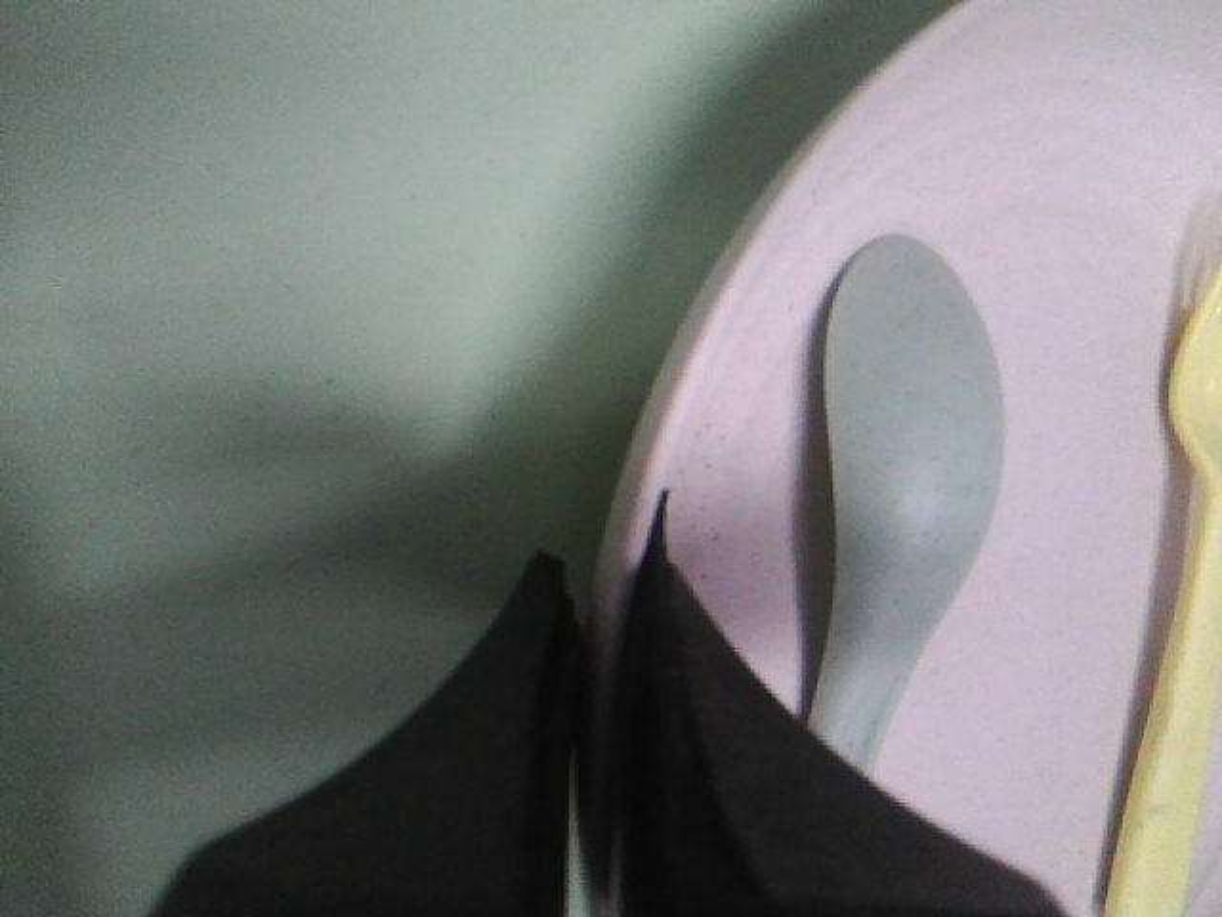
Need the spoon seen at [909, 363]'s length. Tell me briefly. It's 8.0 cm long.
